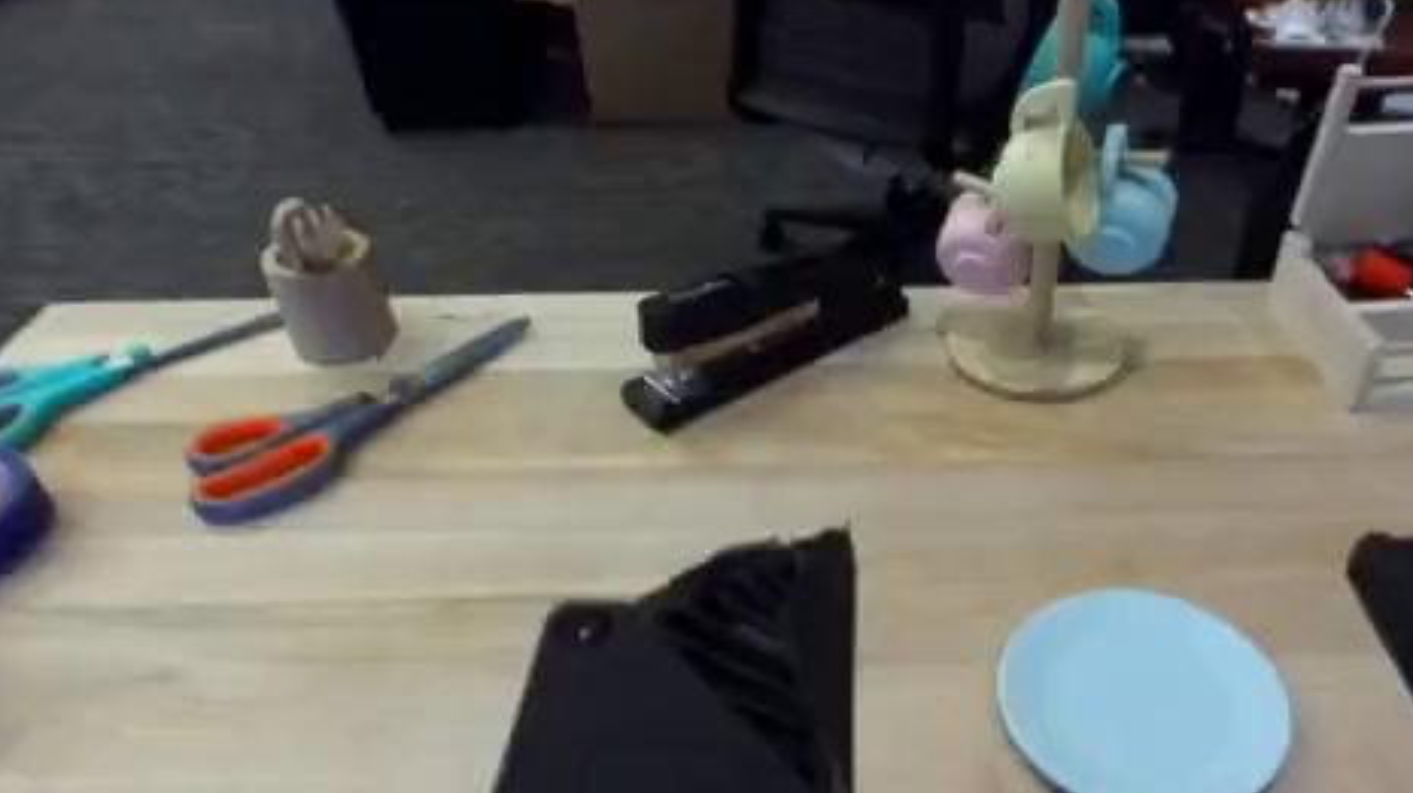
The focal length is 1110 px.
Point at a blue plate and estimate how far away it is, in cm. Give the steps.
Location: (1144, 697)
Opposite edges: (1000, 659), (1283, 753)
Apparent size = √((1283 - 1000)² + (753 - 659)²) = 298 px
Physical size ≈ 11.3 cm
Distance from the camera = focal length × physical size / apparent size = 1110 × 11.3 / 298 = 42.1 cm
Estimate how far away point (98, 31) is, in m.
3.732
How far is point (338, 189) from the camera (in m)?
2.777
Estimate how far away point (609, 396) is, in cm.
61.8
